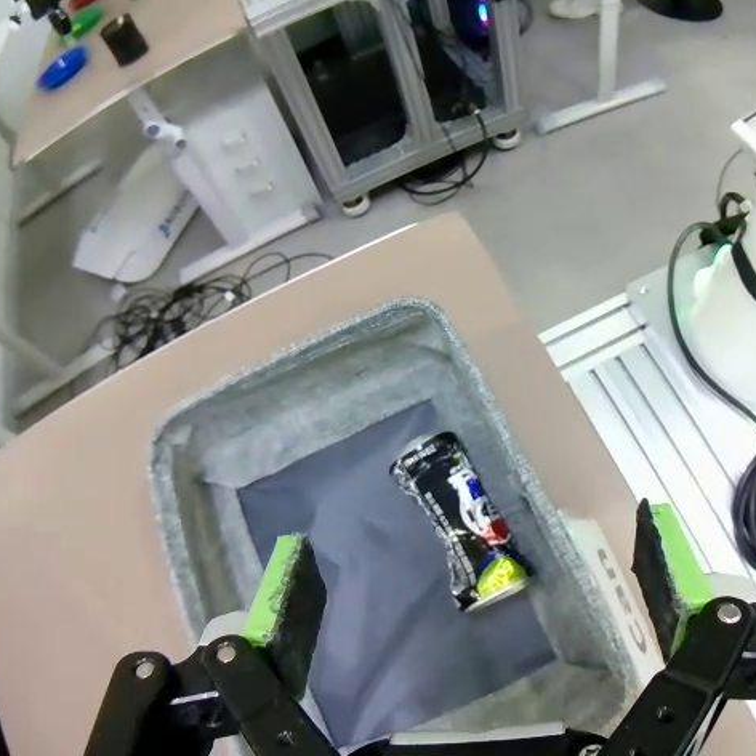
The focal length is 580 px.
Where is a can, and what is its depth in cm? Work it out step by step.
Position in the image: (434, 471)
Endpoints: (435, 531), (492, 502)
Apparent span = √((492 − 435)² + (531 − 502)²) = 64 px
Real span ≈ 3.9 cm
Depth = focal length × real span / apparent span = 580 × 3.9 / 64 = 35.3 cm
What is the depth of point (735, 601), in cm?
9.4
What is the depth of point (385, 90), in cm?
158.3
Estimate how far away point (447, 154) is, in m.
1.59
